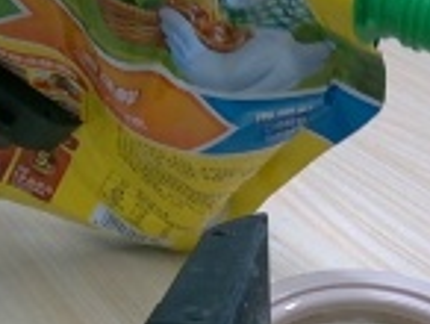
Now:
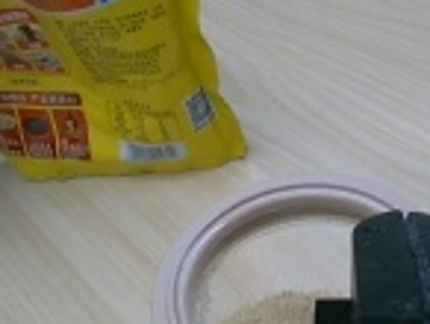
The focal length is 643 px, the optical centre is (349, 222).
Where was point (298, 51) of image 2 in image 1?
hidden
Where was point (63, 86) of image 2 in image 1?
hidden
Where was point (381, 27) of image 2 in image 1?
[377, 126]
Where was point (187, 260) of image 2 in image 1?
out of view
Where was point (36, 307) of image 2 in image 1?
out of view
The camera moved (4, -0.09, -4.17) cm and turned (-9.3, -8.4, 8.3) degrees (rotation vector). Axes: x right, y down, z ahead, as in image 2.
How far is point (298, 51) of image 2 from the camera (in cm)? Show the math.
Match in image 1: hidden, so can't triangulate
Estimated depth ~ 40.5 cm
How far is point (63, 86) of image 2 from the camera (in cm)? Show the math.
Match in image 1: hidden, so can't triangulate
Estimated depth ~ 30.1 cm
